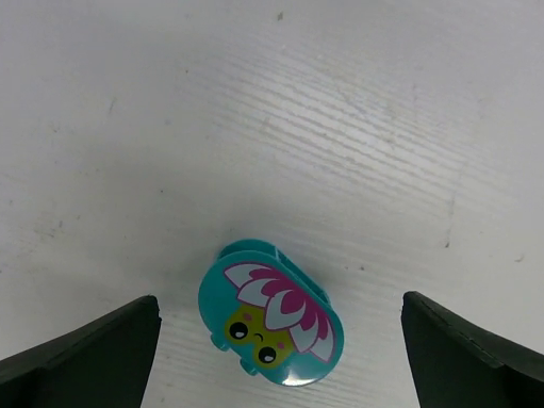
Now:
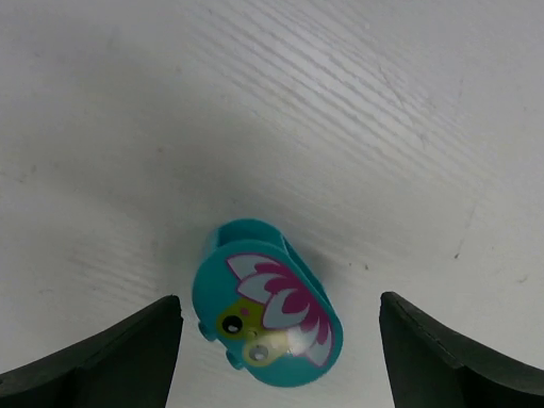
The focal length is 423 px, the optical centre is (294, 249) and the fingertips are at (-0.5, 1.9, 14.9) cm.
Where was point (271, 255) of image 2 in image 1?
[263, 261]
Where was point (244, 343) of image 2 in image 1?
[252, 347]
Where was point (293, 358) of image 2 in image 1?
[299, 355]
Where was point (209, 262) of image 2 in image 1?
[209, 275]
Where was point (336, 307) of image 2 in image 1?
[337, 306]
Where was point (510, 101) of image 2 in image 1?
[464, 97]
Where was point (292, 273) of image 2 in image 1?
[284, 275]
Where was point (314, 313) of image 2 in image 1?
[311, 311]
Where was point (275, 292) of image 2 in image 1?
[272, 295]
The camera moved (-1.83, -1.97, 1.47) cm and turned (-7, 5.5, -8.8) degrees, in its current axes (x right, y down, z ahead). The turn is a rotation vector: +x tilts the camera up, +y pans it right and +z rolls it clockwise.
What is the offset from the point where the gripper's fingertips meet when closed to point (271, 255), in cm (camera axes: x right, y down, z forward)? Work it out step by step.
Match in image 1: (263, 261)
Lens distortion: small
Corrected for the turn = (263, 261) rotated by (7, -5.5, 8.8) degrees = (224, 201)
Shift in y = 201 − 255 = -54 px
Pixels from centre = 201 − 249 = -48 px
Depth = (focal length × move down − pixels from centre × move ahead) ÷ shift = (423 × (-1.97) − (-48) × 1.47) ÷ (-54) = (-833.31 − (-70.56)) ÷ (-54) = -762.75 ÷ (-54) = 14.1 cm
Right of the camera = (x − centre x) × depth ÷ focal length = (271 − 294) × 14.1 ÷ 423 = -0.8 cm
Down from the camera = (y − centre y) × depth ÷ focal length = (255 − 249) × 14.1 ÷ 423 = 0.2 cm
Offset = (right, down, depth) − fingertips = (-0.8, 0.2, 14.1) − (-0.5, 1.9, 14.9) = (-0.3, -1.7, -0.8) cm
Between the fingers? maybe
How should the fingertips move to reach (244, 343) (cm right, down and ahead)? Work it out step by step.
Match in image 1: (252, 347)
Lens distortion: small
Corrected for the turn = (252, 347) rotated by (7, -5.5, 8.8) degrees = (201, 284)
Shift in y = 284 − 343 = -59 px
Pixels from centre = 284 − 249 = 35 px
Depth = (focal length × move down − pixels from centre × move ahead) ÷ shift = (423 × (-1.97) − 35 × 1.47) ÷ (-59) = (-833.31 − 51.45) ÷ (-59) = -884.76 ÷ (-59) = 15.0 cm
Right of the camera = (x − centre x) × depth ÷ focal length = (244 − 294) × 15.0 ÷ 423 = -1.8 cm
Down from the camera = (y − centre y) × depth ÷ focal length = (343 − 249) × 15.0 ÷ 423 = 3.3 cm
Offset = (right, down, depth) − fingertips = (-1.8, 3.3, 15.0) − (-0.5, 1.9, 14.9) = (-1.3, 1.4, 0.1) cm
Between the fingers? yes
